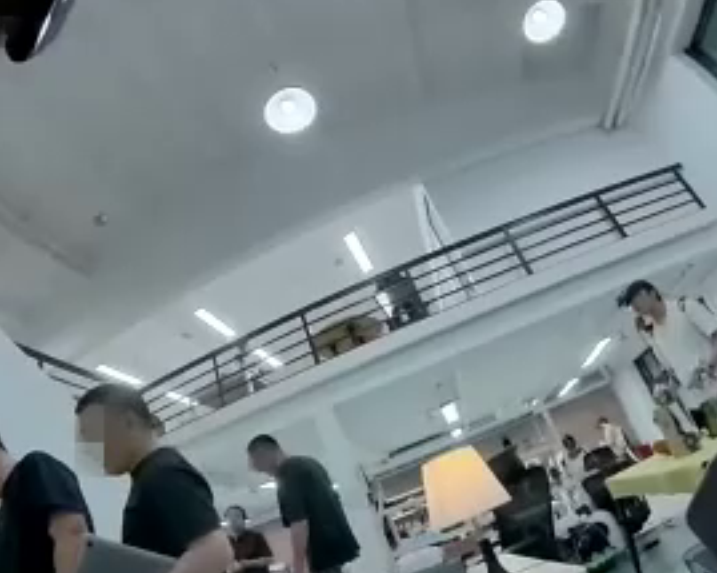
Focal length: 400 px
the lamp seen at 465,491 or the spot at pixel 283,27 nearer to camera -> lamp seen at 465,491
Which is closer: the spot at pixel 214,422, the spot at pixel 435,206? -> spot at pixel 214,422
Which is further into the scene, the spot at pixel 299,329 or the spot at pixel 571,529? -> spot at pixel 299,329
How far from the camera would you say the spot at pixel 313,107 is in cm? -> 417
